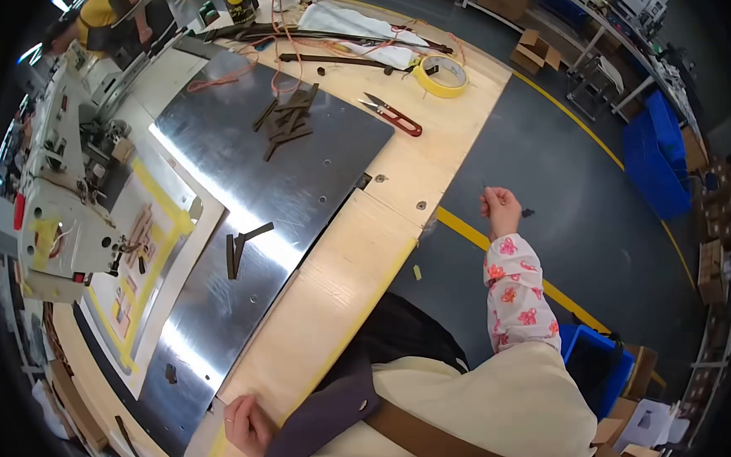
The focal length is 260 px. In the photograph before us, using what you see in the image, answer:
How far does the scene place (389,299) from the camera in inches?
20.51

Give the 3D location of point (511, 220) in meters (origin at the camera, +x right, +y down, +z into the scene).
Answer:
(0.243, -0.012, 0.378)

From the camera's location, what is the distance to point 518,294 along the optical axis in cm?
32.5

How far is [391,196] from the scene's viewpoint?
13.51 inches

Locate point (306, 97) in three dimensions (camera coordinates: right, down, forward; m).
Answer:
(-0.096, -0.206, 0.361)

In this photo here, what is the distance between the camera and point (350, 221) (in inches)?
13.24

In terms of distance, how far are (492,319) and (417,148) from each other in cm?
29.4

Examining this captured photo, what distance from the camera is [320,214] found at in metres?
0.33

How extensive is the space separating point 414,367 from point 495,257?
206 millimetres

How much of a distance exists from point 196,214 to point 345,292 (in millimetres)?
250

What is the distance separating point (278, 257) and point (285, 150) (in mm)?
152

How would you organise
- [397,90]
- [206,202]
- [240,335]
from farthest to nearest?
1. [397,90]
2. [206,202]
3. [240,335]

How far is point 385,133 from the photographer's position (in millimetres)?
354

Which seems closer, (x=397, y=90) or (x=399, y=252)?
(x=399, y=252)

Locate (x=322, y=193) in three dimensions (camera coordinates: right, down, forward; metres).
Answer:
(-0.058, -0.046, 0.335)

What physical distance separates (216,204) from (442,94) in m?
0.40

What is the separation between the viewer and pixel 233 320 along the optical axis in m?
0.30

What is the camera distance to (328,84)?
0.38m

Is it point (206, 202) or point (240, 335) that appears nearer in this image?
point (240, 335)

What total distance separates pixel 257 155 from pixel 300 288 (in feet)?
0.66

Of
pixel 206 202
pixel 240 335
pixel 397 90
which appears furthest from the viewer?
pixel 397 90

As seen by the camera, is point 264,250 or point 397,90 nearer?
point 264,250

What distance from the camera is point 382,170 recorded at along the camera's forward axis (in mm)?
352
